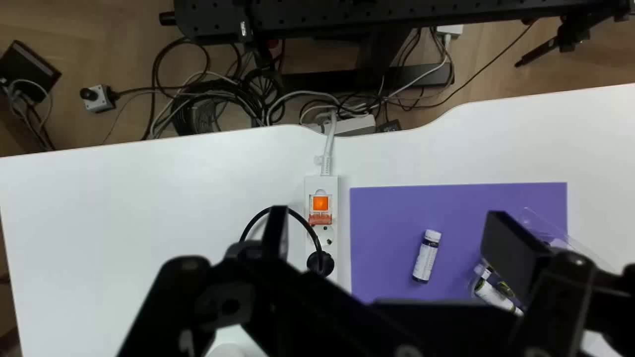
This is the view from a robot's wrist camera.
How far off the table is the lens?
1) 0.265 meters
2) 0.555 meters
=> 2
